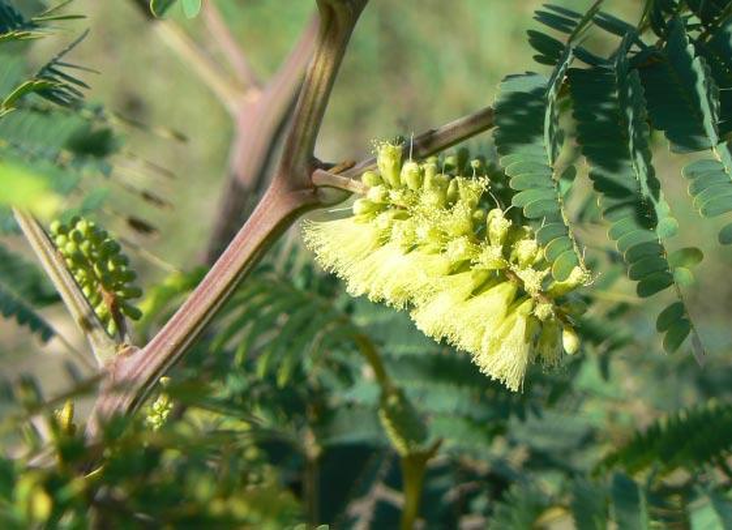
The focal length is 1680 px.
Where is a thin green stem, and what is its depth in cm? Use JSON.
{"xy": [197, 306], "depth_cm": 33.0}
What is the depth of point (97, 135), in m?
0.428
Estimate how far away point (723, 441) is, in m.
0.403
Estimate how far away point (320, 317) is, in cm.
43.6
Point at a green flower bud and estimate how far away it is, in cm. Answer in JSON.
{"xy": [389, 163], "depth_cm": 32.3}
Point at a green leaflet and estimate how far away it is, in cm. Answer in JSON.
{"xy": [628, 176], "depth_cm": 32.2}
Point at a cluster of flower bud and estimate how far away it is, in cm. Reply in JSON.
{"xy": [450, 263], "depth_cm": 31.8}
